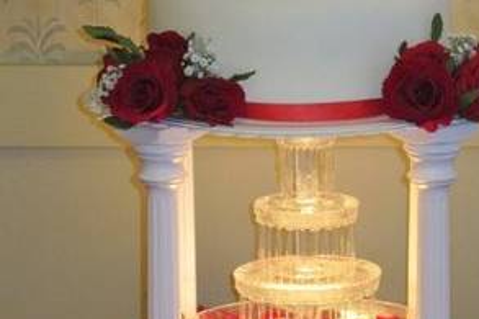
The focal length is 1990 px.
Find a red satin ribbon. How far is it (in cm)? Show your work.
Pixel: (316, 112)
Edge pixels: (247, 113), (381, 108)
Size in the image = √((381 − 247)² + (113 − 108)²) = 134 px
Real size ≈ 13.0 cm
Distance from the camera = focal length × real size / size in the image = 1990 × 13.0 / 134 = 193.1 cm
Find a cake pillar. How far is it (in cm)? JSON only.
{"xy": [164, 264], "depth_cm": 196.9}
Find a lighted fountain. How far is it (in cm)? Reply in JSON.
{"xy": [301, 278], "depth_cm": 214.3}
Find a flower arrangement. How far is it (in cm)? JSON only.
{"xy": [456, 85], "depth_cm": 193.9}
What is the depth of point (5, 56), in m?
2.480
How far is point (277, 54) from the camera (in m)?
1.915
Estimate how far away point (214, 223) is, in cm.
254.0
